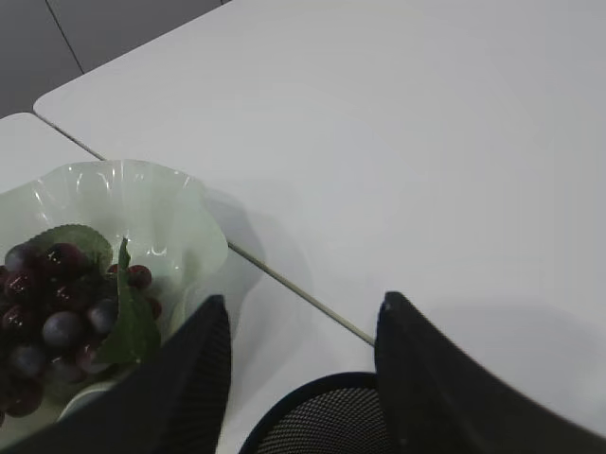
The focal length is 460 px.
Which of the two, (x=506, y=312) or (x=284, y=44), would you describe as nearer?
(x=506, y=312)

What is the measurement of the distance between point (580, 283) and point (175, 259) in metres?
0.274

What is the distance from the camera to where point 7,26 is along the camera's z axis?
0.871 meters

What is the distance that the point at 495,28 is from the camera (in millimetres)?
550

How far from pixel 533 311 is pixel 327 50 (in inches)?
16.02

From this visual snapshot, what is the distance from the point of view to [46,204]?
0.370 metres

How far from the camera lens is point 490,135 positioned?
0.410m

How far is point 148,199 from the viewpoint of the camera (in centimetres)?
36.1

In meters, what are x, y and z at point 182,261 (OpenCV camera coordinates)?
(-0.090, 0.038, 0.339)

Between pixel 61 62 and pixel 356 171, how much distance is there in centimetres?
83.3

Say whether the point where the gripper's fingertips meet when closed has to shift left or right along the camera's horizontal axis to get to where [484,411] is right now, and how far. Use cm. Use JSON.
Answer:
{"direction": "right", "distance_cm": 2.8}

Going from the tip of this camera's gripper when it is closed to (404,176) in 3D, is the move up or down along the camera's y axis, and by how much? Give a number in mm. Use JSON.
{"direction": "up", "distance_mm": 53}

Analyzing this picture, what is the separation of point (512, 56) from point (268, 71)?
0.895ft

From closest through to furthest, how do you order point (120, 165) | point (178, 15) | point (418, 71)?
point (120, 165) → point (418, 71) → point (178, 15)

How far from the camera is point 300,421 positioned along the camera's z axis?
0.545ft

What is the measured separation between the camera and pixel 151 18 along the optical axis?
1084 millimetres

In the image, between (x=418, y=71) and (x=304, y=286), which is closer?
(x=304, y=286)

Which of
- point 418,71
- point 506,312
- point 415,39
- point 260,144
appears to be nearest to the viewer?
point 506,312

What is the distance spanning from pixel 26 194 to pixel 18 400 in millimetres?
192

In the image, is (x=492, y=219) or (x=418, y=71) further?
(x=418, y=71)

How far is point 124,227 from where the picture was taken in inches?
14.76

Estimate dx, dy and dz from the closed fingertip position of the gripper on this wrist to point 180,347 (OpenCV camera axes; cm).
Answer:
(-2.3, 0.1, -3.2)

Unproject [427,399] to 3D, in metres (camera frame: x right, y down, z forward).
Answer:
(0.021, 0.033, 0.080)

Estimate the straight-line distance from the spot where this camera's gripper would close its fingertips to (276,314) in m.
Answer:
0.195

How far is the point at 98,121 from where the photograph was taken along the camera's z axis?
0.537 meters

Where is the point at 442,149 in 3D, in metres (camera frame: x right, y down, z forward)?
(0.120, -0.052, 0.406)

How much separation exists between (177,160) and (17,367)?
261mm
